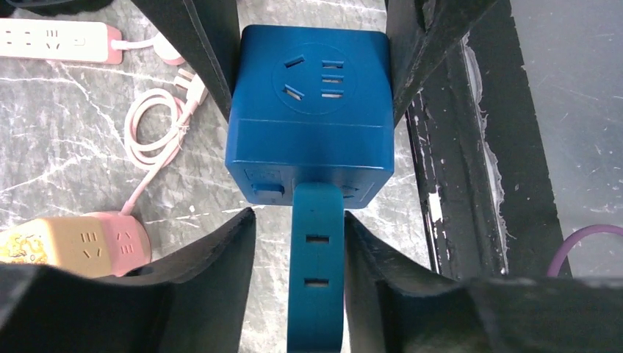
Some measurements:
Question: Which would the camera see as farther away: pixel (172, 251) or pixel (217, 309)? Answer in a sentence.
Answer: When pixel (172, 251) and pixel (217, 309) are compared by camera distance, the farther is pixel (172, 251).

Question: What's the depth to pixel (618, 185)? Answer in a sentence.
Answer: Measured from the camera, pixel (618, 185) is 301mm away.

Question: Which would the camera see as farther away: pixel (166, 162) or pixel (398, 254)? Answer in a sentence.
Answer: Between pixel (166, 162) and pixel (398, 254), the greater distance from the camera belongs to pixel (166, 162).

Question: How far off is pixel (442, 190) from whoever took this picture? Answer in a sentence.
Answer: Looking through the camera, pixel (442, 190) is about 328mm away.

